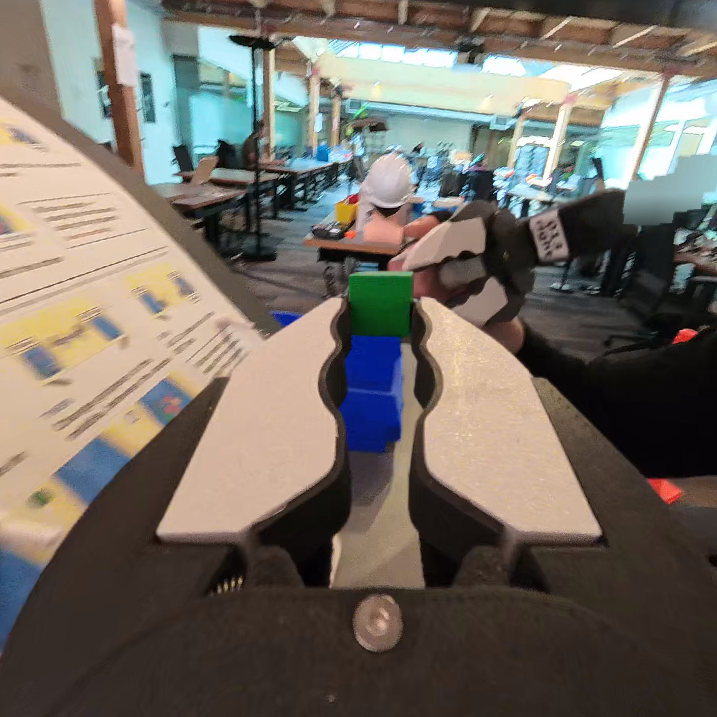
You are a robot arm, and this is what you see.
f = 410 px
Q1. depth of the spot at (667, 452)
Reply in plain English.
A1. 459 mm from the camera.

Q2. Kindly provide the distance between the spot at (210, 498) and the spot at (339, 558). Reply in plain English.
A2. My estimate is 383 mm.

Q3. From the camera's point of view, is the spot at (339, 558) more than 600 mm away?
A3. Nope.

